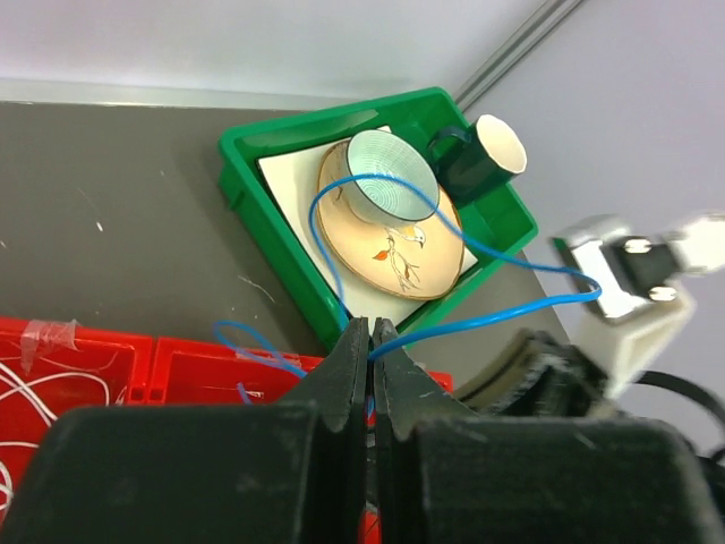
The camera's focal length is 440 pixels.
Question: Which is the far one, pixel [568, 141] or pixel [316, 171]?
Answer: pixel [568, 141]

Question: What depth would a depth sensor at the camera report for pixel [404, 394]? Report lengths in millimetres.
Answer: 83

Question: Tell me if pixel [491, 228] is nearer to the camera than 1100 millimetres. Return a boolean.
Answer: true

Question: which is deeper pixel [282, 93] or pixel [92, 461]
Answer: pixel [282, 93]

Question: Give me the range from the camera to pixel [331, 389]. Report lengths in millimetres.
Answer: 87

